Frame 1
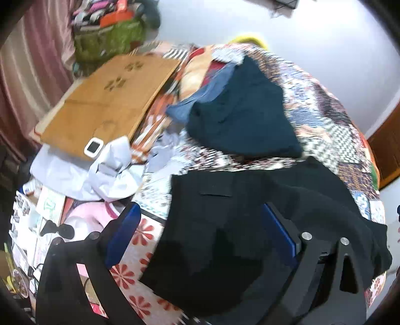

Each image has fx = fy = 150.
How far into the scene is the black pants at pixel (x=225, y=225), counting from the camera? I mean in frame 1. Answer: Around 17.8 cm.
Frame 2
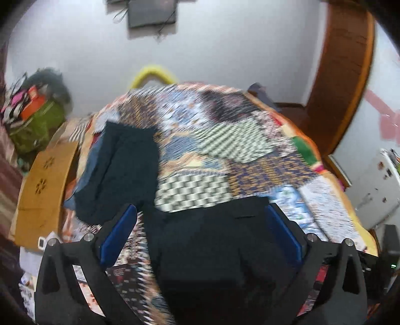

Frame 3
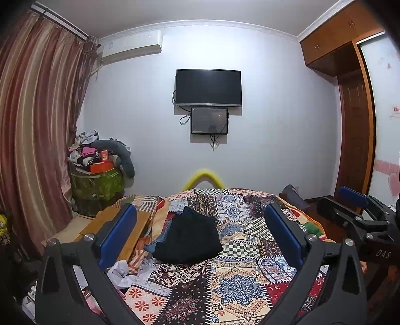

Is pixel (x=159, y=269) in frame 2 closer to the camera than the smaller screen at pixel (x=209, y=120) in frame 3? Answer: Yep.
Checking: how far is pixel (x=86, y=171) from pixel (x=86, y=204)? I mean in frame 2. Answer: Around 11.0 cm.
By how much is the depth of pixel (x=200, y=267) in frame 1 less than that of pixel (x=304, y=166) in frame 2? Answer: 24.8 cm.
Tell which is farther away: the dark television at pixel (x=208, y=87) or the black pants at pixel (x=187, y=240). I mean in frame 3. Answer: The dark television.
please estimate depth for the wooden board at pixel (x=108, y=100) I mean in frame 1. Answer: Around 35.4 cm.
